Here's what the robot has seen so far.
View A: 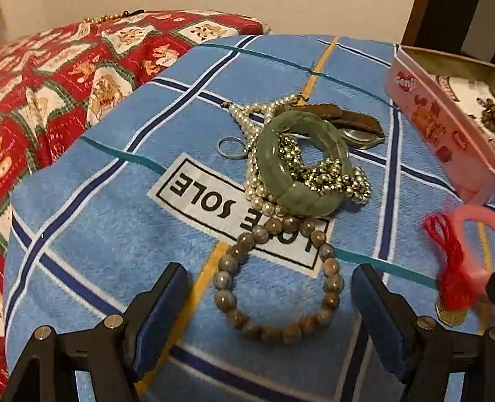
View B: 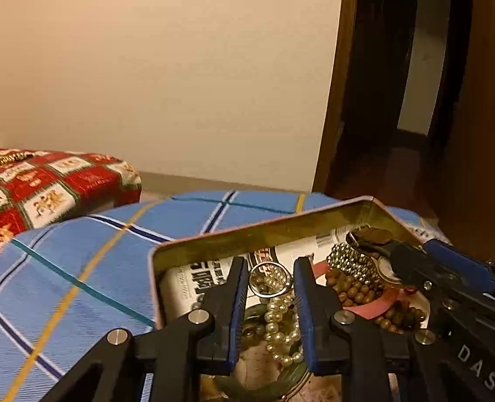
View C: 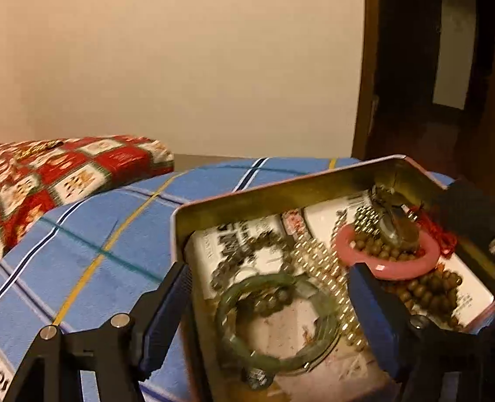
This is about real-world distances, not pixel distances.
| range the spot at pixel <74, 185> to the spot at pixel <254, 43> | 995 millimetres. |
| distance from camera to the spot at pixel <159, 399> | 119 millimetres. |
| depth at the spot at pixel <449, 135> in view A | 152 millimetres. |
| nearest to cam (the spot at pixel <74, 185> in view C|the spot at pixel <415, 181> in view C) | The spot at pixel <415, 181> in view C. |
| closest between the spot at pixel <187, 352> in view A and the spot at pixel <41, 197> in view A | The spot at pixel <187, 352> in view A. |
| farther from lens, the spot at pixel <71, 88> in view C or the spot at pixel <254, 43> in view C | The spot at pixel <71, 88> in view C. |
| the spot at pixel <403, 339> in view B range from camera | 63 millimetres. |
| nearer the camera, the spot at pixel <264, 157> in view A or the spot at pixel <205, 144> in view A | The spot at pixel <264, 157> in view A. |
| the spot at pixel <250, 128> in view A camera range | 171 millimetres. |
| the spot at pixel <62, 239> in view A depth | 109 millimetres. |
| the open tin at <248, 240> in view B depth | 215 millimetres. |
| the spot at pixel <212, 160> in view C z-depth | 1447 millimetres. |
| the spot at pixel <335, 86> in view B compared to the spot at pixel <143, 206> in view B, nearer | The spot at pixel <143, 206> in view B. |
